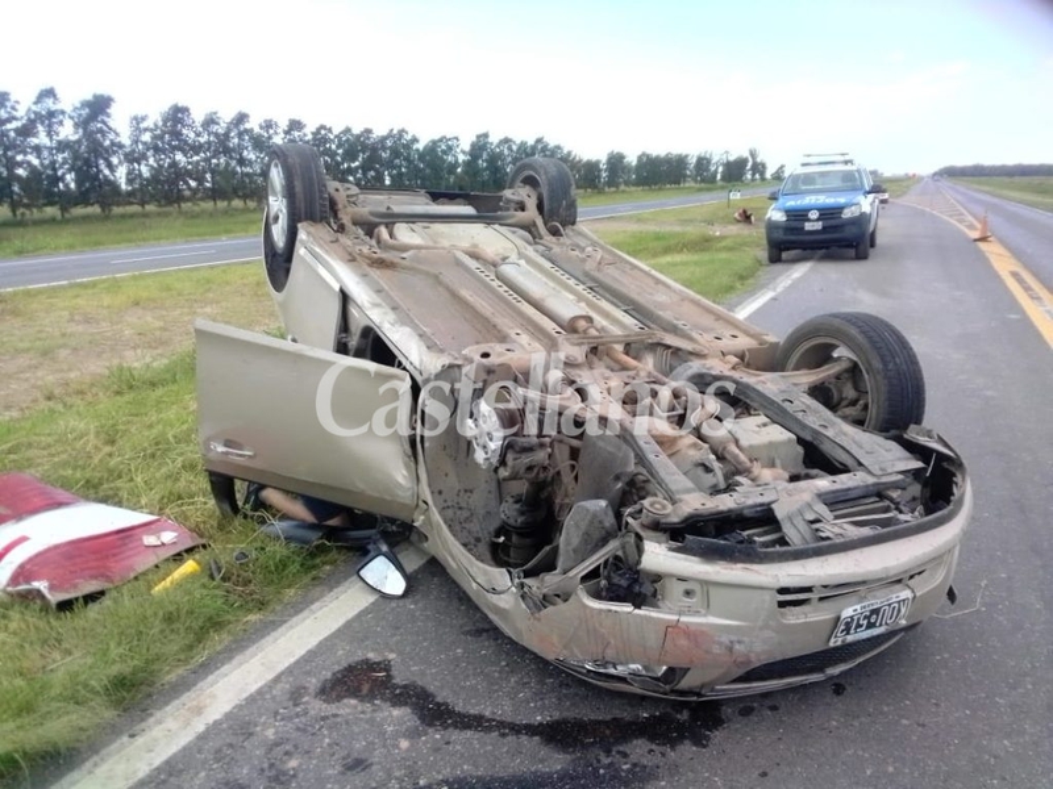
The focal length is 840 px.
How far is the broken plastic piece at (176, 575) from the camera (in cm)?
343.4
